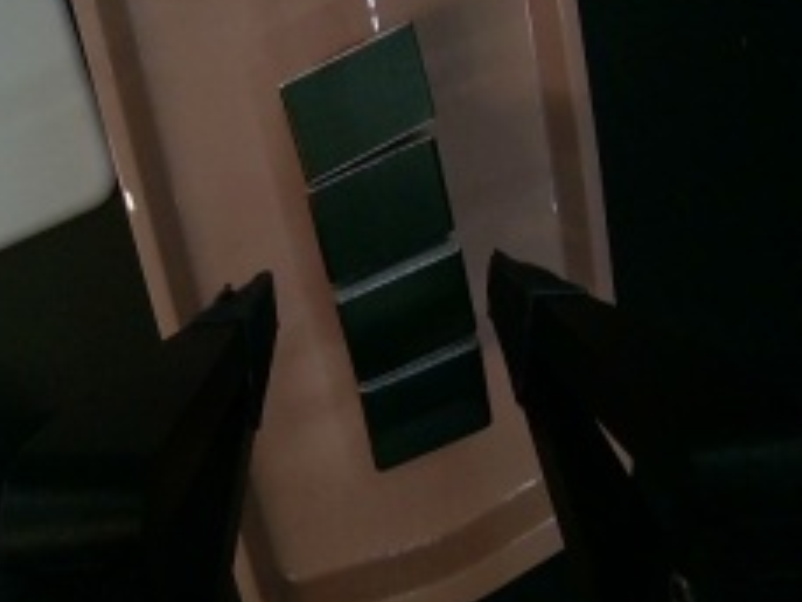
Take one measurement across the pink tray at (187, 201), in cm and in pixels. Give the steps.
Physical size ≈ 16.0 cm
Opposite edges: (136, 237), (597, 171)
Apparent size = √((597 − 136)² + (237 − 171)²) = 466 px
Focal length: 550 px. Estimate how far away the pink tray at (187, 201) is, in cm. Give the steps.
Distance = focal length × physical size / apparent size = 550 × 16.0 / 466 = 18.9 cm
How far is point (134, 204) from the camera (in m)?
0.175
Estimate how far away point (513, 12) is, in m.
0.191
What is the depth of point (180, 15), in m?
0.176
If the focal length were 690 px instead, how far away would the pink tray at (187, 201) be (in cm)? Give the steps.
Distance = focal length × physical size / apparent size = 690 × 16.0 / 466 = 23.7 cm
